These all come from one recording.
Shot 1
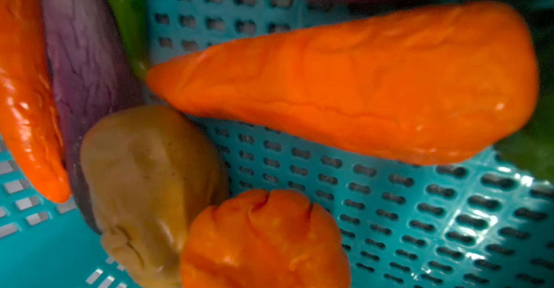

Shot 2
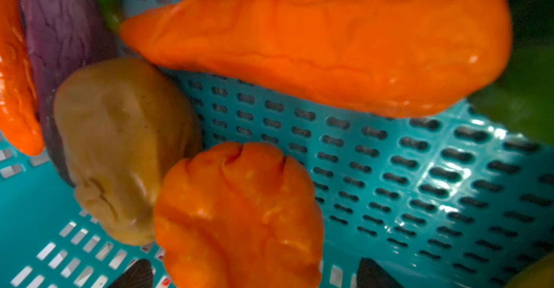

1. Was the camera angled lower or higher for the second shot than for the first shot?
lower
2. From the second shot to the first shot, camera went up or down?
up
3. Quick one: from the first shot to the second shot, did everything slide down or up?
up
